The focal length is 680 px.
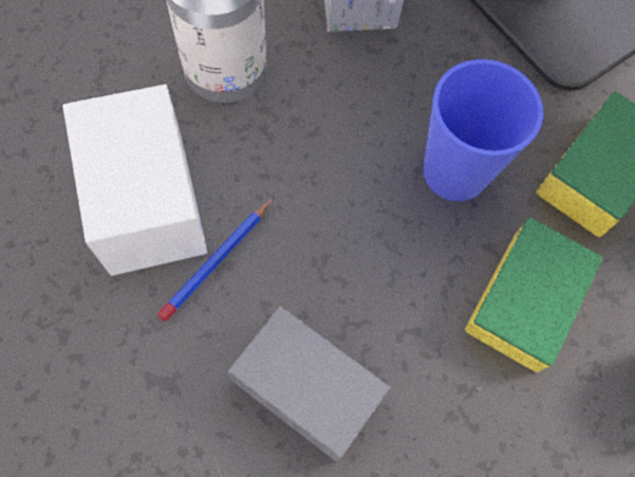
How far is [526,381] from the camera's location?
0.48 metres

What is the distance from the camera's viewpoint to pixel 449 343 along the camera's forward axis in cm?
48.7

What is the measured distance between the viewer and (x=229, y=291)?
495mm

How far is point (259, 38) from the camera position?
51.0 centimetres

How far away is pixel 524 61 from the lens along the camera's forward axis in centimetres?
58.1

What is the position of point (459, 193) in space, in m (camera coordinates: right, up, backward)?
(0.107, 0.034, -0.512)

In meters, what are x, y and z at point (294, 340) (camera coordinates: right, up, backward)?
(-0.015, -0.067, -0.445)

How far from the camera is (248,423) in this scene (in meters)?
0.46

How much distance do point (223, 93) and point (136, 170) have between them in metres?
0.12

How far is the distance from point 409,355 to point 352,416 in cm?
7.5

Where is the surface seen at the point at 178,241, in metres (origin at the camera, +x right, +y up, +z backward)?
(-0.096, -0.002, -0.471)

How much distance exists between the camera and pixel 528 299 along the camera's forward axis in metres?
0.47

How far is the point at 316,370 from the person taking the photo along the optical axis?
1.439ft

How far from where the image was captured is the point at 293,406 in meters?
0.43
